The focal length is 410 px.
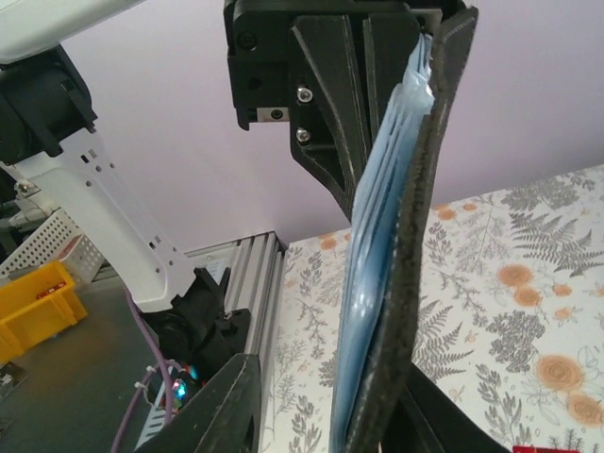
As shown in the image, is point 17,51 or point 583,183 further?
point 583,183

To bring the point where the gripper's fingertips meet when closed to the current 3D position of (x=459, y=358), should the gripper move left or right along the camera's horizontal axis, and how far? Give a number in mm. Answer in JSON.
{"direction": "right", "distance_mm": 170}

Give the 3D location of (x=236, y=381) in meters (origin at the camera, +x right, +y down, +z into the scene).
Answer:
(-0.013, 0.030, 0.078)

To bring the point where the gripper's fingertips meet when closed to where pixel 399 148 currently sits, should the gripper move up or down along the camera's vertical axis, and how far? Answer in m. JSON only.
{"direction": "up", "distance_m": 0.050}

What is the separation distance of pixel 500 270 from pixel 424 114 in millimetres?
505

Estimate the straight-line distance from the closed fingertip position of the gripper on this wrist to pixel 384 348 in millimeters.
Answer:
36

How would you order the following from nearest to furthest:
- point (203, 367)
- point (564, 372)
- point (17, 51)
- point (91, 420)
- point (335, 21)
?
point (335, 21) < point (17, 51) < point (564, 372) < point (203, 367) < point (91, 420)

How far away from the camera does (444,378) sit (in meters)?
0.429

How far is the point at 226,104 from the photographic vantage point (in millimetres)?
666

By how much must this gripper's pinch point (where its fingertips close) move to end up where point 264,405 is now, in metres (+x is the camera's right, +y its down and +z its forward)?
(-0.049, 0.179, 0.388)

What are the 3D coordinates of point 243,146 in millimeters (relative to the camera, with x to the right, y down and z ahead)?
(-101, -138, 708)

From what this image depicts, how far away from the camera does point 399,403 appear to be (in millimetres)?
73

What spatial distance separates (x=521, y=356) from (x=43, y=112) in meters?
0.511

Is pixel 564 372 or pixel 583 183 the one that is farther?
pixel 583 183

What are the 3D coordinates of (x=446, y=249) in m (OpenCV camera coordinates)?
(0.216, 0.034, 0.594)

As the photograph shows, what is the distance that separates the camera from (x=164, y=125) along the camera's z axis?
2.280 ft

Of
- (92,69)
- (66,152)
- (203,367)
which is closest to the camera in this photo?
(66,152)

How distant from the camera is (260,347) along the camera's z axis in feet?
1.839

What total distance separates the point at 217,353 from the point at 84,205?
0.238 metres

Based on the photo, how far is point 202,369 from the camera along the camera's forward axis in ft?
1.655

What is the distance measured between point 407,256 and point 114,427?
587mm

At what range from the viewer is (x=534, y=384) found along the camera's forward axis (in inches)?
15.37

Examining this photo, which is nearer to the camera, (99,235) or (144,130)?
(99,235)

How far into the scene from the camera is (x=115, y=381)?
23.52 inches

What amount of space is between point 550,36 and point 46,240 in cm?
112.4

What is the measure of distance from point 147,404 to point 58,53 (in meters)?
0.428

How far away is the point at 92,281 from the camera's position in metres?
0.881
